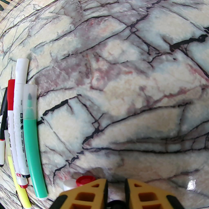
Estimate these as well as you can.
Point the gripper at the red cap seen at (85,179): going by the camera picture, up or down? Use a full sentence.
Going by the hand-eye camera, the hand must shift toward the red cap seen at (85,179) down.

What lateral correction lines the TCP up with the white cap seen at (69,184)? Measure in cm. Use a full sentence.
The left/right gap between the gripper fingers and the white cap seen at (69,184) measures 4.3cm left.

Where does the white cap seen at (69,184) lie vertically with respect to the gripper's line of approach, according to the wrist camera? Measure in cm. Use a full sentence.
The up/down move of the end effector in its own frame that lines it up with the white cap seen at (69,184) is 1.9cm down.

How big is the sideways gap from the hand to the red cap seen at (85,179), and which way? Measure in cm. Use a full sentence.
The lateral shift required before the jaws line up with the red cap seen at (85,179) is 2.8cm left.

